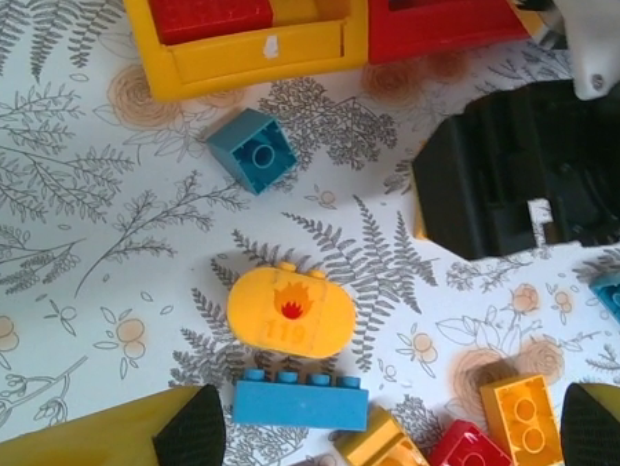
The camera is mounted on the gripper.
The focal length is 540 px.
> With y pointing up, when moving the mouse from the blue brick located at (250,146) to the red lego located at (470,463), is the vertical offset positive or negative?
Negative
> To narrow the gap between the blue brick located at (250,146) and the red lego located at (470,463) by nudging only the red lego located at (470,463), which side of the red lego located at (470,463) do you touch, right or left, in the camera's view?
Right
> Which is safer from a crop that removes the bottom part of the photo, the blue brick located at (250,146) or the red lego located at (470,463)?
The blue brick
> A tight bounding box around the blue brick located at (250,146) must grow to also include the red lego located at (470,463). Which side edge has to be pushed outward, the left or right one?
Right
